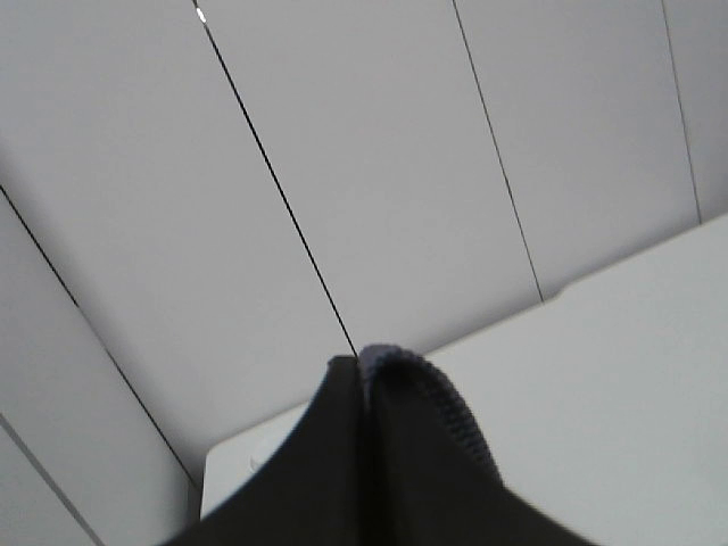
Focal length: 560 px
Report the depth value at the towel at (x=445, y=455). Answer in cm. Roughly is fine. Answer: 8 cm.
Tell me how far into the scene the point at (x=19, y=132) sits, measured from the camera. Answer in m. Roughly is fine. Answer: 0.86 m.
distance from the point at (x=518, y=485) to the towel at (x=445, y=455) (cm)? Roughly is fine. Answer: 76 cm.
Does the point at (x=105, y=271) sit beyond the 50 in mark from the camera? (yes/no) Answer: No.
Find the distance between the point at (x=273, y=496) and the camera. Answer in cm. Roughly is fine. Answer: 7 cm.
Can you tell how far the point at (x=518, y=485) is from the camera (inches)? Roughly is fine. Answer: 30 in.
